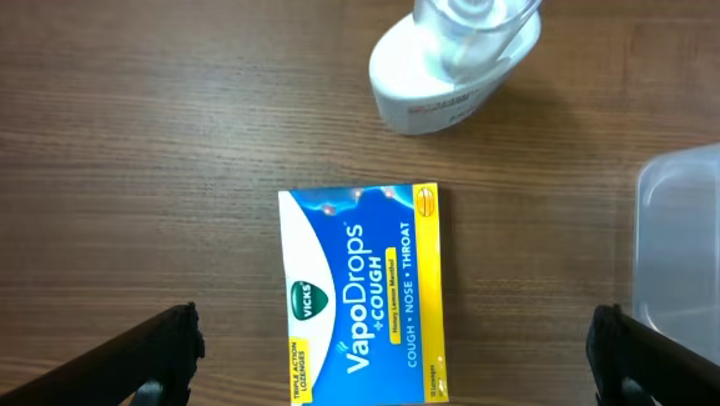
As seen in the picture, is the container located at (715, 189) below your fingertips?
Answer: No.
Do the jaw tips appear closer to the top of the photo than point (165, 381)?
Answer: Yes.
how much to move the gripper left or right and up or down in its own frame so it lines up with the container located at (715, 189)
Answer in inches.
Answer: Move the gripper 7.0 in to the right and 1.2 in down.
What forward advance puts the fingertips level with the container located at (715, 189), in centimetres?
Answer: Still 12.9 cm.
